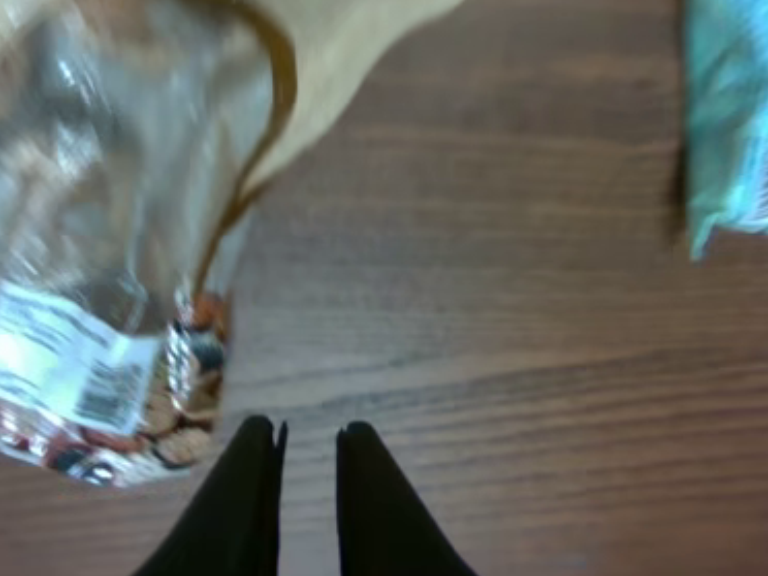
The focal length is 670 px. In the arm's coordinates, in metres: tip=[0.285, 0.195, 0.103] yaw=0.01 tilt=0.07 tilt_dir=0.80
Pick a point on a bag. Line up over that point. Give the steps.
Bag: at (137, 1)
Going straight down, the gripper lands at: (300, 186)
Offset right in the picture ≈ -0.041 m
Offset up in the picture ≈ 0.053 m
Picture right, in the arm's axes = (cos(yaw), sin(yaw)) = (cos(0.01), sin(0.01)) = (1.000, 0.010)
Picture up, in the arm's axes = (-sin(yaw), cos(yaw)) = (-0.010, 1.000)
Move = offset right × picture right + offset up × picture up = -0.041 × (1.000, 0.010) + 0.053 × (-0.010, 1.000) = (-0.042, 0.053) m
New position = tip + move = (0.285, 0.195) + (-0.042, 0.053) = (0.243, 0.248) m
Distance to move = √((-0.042)² + 0.053²) = 0.068 m
Lined up before moving (within 0.02 m)? 0.068 ≥ 0.02, so no
